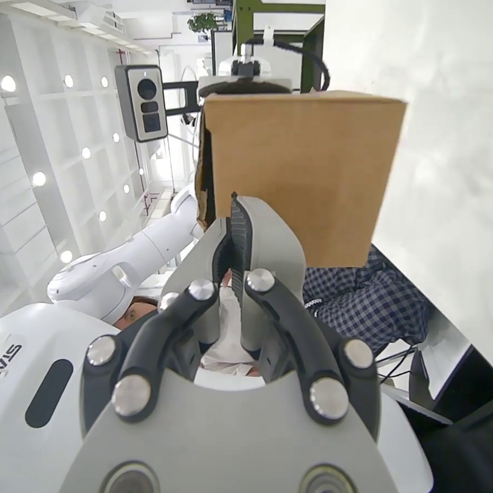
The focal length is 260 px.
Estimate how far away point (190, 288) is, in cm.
8.4
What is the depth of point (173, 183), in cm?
707.4
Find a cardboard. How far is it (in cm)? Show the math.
Position in the image: (316, 157)
Edges: (200, 154), (384, 189)
Size in pixels = sqrt((384 - 200)^2 + (189 - 154)^2) = 187 px
True size ≈ 8.4 cm
Depth = focal length * true size / size in pixels = 260 * 8.4 / 187 = 11.7 cm
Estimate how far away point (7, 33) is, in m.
3.652
